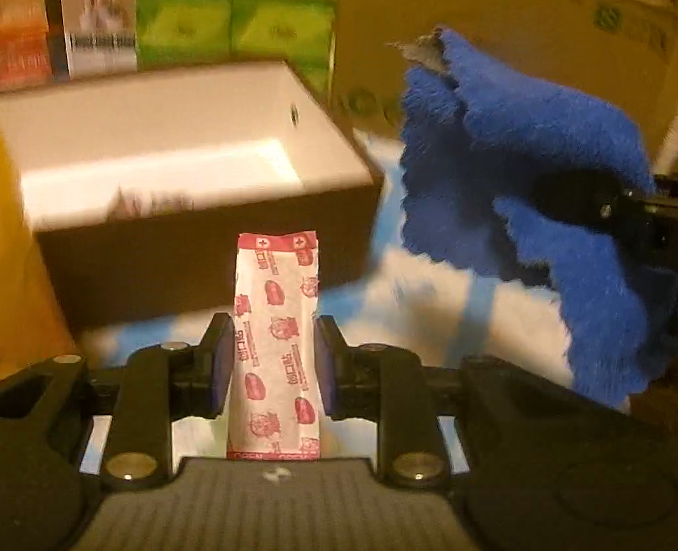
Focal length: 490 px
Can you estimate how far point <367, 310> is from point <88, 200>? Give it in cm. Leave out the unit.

31.0

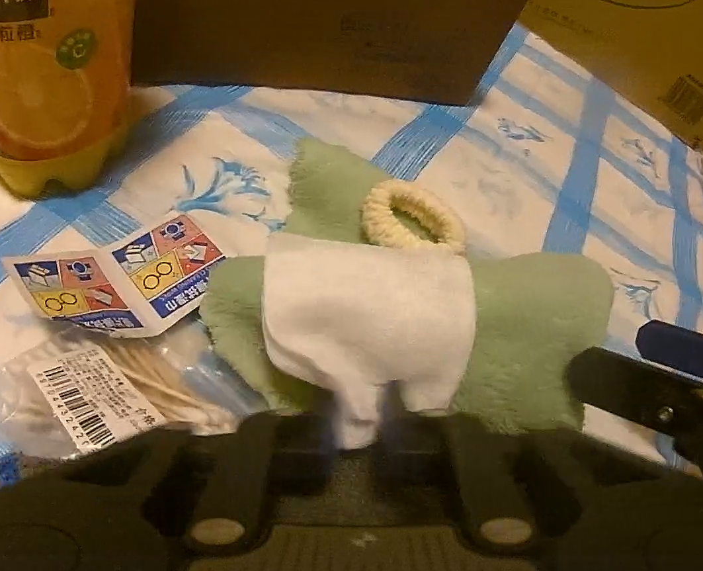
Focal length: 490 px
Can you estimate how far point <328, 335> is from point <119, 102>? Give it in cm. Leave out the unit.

15.7

